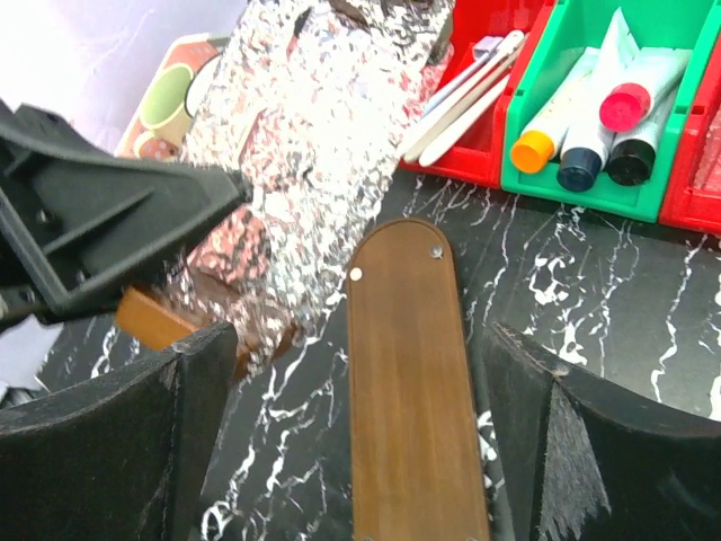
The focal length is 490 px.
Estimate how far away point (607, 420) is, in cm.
7.2
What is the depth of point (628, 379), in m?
0.342
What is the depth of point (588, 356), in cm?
35.8
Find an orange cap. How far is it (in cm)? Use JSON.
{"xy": [531, 152], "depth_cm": 36.2}
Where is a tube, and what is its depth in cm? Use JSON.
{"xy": [657, 68], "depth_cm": 35.0}
